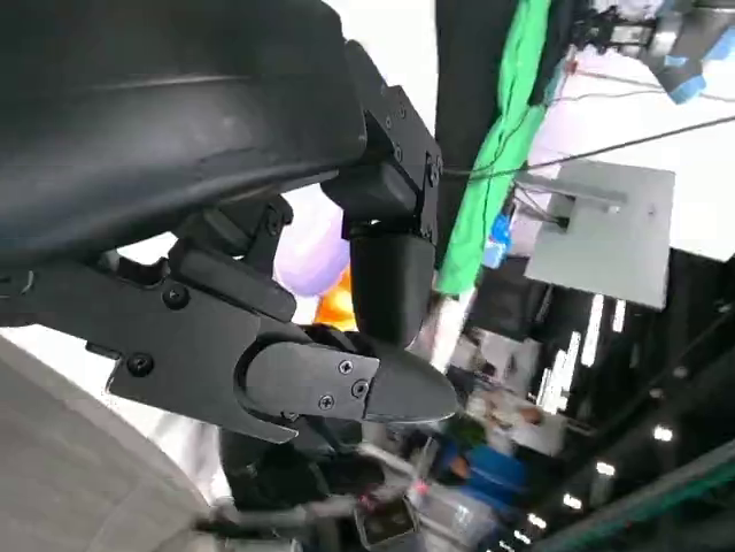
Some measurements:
**Question:** How far does the spot at (614, 276) lie from the point of view of this shot, in cm?
**Answer:** 100.4

**Question:** In this picture, how far from the camera is the spot at (495, 511), in cm?
**Answer:** 421.1

**Question:** I want to know how far the spot at (706, 204) is from the spot at (614, 276). Measure in cm.
**Answer:** 72.7

**Question:** Where along the depth axis is the spot at (589, 258), counting from the camera, in cm?
**Answer:** 104.3

**Question:** From where this photo was taken, how far away is the spot at (662, 82), in cm?
**Answer:** 92.3

